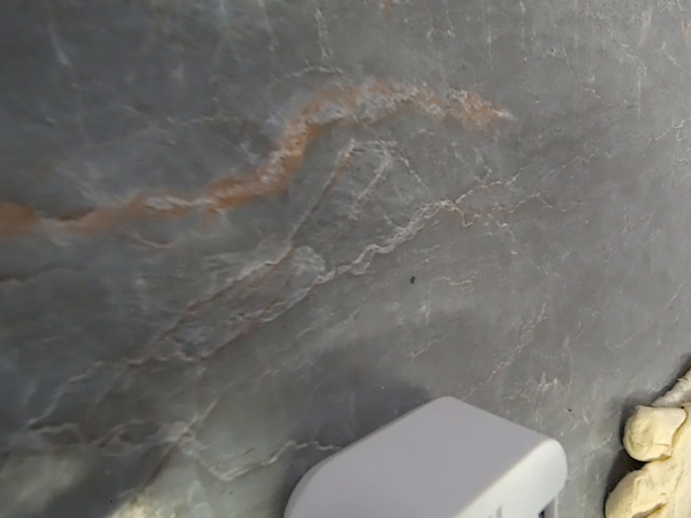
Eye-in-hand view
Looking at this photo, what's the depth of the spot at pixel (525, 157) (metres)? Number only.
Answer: 0.194
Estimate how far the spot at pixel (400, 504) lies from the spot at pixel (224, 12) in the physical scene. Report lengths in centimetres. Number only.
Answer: 10.9
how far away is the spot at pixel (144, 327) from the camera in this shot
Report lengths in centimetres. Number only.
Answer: 10.8
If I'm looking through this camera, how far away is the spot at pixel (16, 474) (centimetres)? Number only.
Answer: 9.6
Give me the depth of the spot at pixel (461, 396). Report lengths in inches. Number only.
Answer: 7.1
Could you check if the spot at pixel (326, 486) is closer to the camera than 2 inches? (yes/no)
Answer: no
